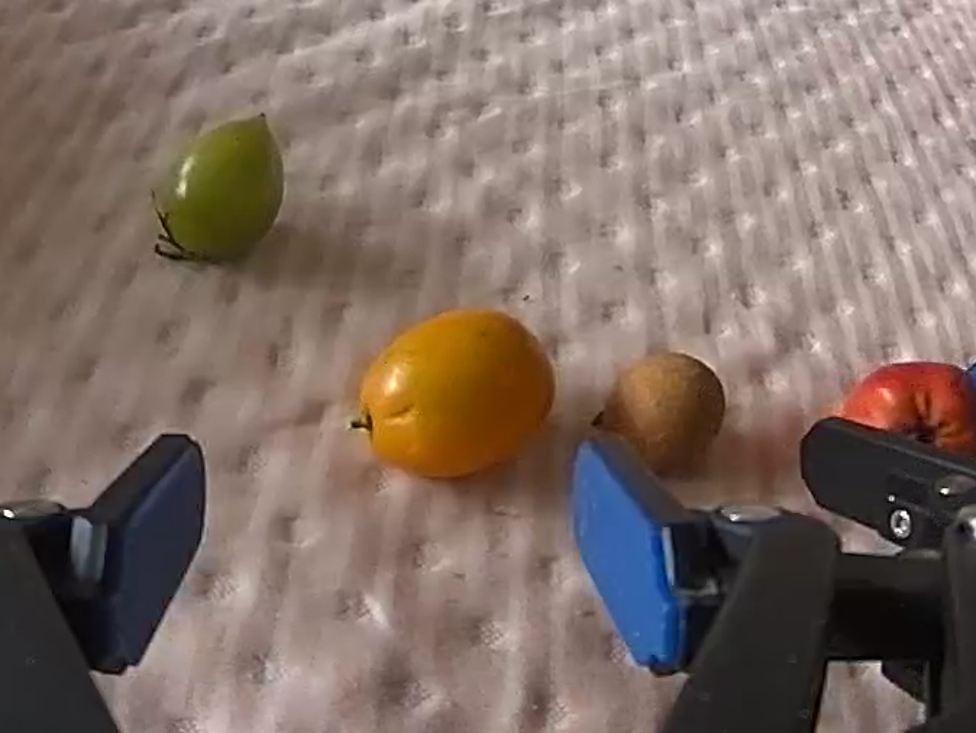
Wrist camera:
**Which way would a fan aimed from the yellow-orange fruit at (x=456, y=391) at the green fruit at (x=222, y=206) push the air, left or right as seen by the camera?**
Left.

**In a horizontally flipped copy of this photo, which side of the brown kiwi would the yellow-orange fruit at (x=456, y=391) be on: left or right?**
Right.

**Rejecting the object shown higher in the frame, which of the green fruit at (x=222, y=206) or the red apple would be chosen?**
The red apple.

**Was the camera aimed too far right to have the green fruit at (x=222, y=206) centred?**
Yes.

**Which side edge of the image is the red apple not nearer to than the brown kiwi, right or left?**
Left.

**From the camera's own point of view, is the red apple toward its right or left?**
Right.

